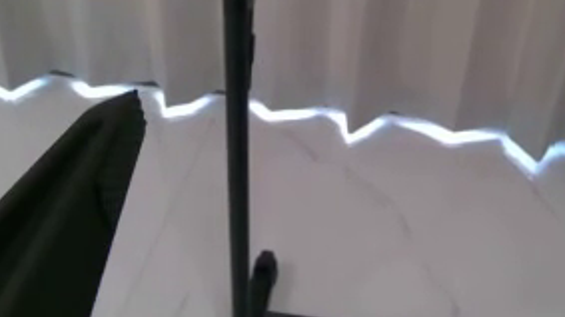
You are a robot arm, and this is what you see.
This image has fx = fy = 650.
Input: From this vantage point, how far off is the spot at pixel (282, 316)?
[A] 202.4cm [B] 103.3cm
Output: [B] 103.3cm
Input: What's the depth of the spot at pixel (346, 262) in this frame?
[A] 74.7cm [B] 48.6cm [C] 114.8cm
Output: [C] 114.8cm
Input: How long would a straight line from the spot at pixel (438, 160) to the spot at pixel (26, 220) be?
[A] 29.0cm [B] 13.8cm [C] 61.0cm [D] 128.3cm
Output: [D] 128.3cm
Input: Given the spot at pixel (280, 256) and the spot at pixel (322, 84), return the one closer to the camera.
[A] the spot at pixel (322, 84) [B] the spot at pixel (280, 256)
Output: [B] the spot at pixel (280, 256)
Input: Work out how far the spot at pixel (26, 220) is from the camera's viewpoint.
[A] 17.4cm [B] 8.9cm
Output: [A] 17.4cm
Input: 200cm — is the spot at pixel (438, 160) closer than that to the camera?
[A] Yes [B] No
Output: [A] Yes
